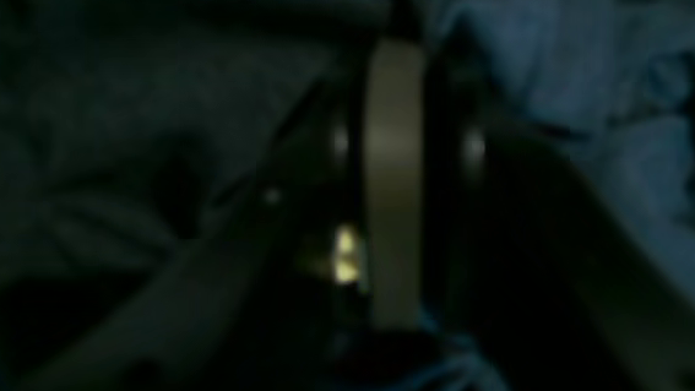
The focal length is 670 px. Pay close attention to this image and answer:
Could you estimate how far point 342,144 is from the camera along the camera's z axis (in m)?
0.094

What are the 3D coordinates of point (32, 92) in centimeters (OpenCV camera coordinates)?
(-5.5, -1.9, 12.3)

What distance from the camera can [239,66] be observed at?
119mm

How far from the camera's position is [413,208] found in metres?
0.097

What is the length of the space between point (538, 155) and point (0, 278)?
0.093 metres

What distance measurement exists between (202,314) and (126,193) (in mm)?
61

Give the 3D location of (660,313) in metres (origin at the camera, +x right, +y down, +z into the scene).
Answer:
(0.029, 0.011, 0.062)

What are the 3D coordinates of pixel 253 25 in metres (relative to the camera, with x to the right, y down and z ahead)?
(-0.017, -0.031, 0.120)

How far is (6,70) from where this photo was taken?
125 millimetres

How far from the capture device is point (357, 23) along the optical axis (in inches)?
4.71

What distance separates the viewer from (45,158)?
0.122 m

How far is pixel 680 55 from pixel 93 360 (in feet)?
0.456

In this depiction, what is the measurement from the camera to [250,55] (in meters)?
0.119

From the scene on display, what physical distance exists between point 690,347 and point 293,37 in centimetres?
8.5

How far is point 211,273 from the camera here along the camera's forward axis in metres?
0.073

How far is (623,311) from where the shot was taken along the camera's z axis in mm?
63
